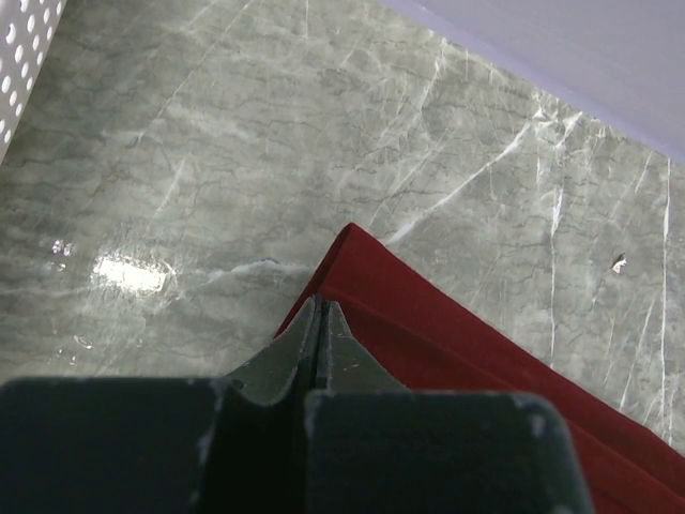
If you measured straight from pixel (67, 196) to pixel (293, 184) with a ruler, what would you get? 0.10 m
Quick one: depth of pixel (77, 171)? 0.18 m
How far is pixel (67, 196) from where the picture was taken? 0.18 m
Guess how far pixel (104, 178) is from the lens. 0.18 m
Work out how far pixel (169, 372) is from pixel (77, 171). 0.10 m
Give me the range from the camera to pixel (169, 372). 0.18 m
